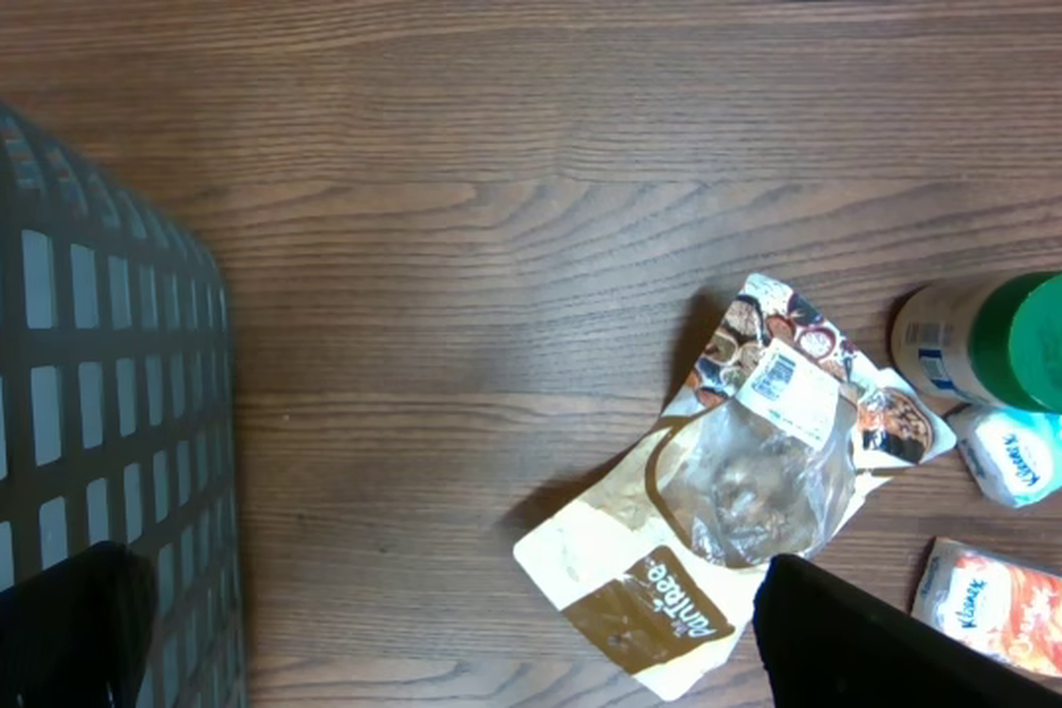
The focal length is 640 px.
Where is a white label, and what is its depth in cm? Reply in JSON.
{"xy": [789, 392], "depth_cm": 32.1}
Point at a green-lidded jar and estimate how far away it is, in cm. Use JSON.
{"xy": [986, 325], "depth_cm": 29.3}
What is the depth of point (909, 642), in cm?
6.7
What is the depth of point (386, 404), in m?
0.379
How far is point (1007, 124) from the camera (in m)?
0.357
